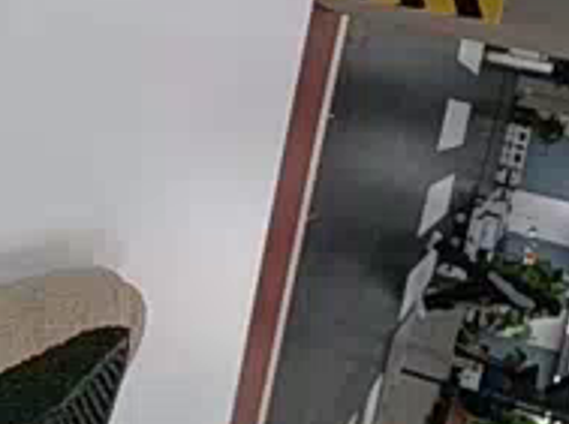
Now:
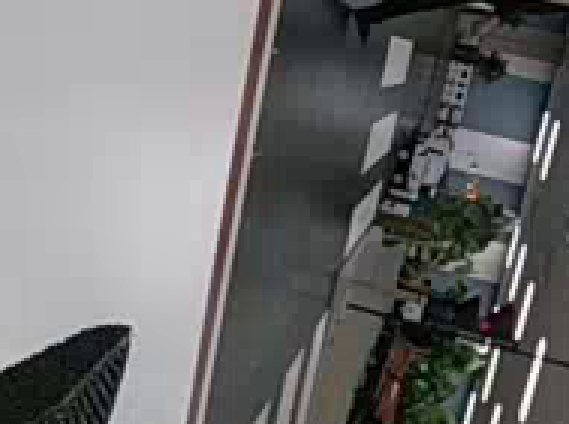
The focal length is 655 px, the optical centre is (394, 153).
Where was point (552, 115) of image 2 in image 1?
out of view
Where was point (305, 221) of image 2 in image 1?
[359, 282]
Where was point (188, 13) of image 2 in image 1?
[218, 104]
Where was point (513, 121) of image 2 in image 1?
out of view
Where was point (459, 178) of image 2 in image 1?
[517, 242]
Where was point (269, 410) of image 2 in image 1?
out of view
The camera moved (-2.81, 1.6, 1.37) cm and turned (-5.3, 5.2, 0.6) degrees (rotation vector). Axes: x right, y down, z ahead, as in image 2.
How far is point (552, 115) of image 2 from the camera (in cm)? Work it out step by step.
Match in image 1: out of view, so can't triangulate
Estimated depth ≈ 1220.2 cm
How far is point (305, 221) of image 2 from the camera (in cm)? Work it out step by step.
Match in image 1: (359, 282)
Lens distortion: small
Corrected for the turn = (359, 282) rotated by (5.3, -5.2, -0.6) degrees = (301, 221)
Parallax in x = 301 − 305 = -4 px, too small to triangulate
Estimated depth ≈ 475.5 cm
